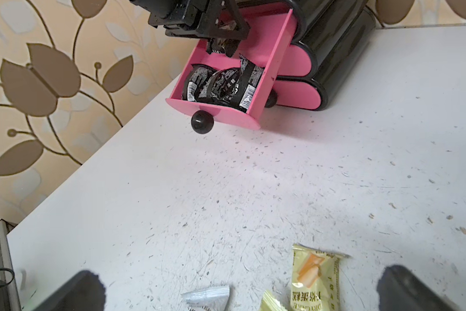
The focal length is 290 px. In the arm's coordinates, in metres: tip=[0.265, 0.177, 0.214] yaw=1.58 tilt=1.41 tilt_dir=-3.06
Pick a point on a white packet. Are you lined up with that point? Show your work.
White packet: at (207, 303)
Spot straight below the gripper: below the image
Offset right in the image ≈ -0.125 m
Offset up in the image ≈ 0.095 m
Image right, in the arm's axes = (cos(yaw), sin(yaw)) = (cos(1.58), sin(1.58)) = (-0.009, 1.000)
Image up, in the arm's axes = (-sin(yaw), cos(yaw)) = (-1.000, -0.009)
Move = offset right * image right + offset up * image up = -0.125 * (-0.009, 1.000) + 0.095 * (-1.000, -0.009) = (-0.094, -0.126) m
Target = tip + move = (0.265, 0.177) + (-0.094, -0.126) = (0.171, 0.051) m
Length of the move = sqrt((-0.094)^2 + (-0.126)^2) = 0.157 m
Lined up (within 0.02 m)? 0.157 >= 0.02, so no
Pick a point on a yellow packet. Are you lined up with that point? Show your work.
Yellow packet: at (315, 272)
Spot straight below the gripper: below the image
Offset right in the image ≈ -0.001 m
Offset up in the image ≈ 0.094 m
Image right, in the arm's axes = (cos(yaw), sin(yaw)) = (cos(1.58), sin(1.58)) = (-0.009, 1.000)
Image up, in the arm's axes = (-sin(yaw), cos(yaw)) = (-1.000, -0.009)
Move = offset right * image right + offset up * image up = -0.001 * (-0.009, 1.000) + 0.094 * (-1.000, -0.009) = (-0.094, -0.002) m
Target = tip + move = (0.265, 0.177) + (-0.094, -0.002) = (0.171, 0.175) m
Length of the move = sqrt((-0.094)^2 + (-0.002)^2) = 0.094 m
Lined up (within 0.02 m)? 0.094 >= 0.02, so no
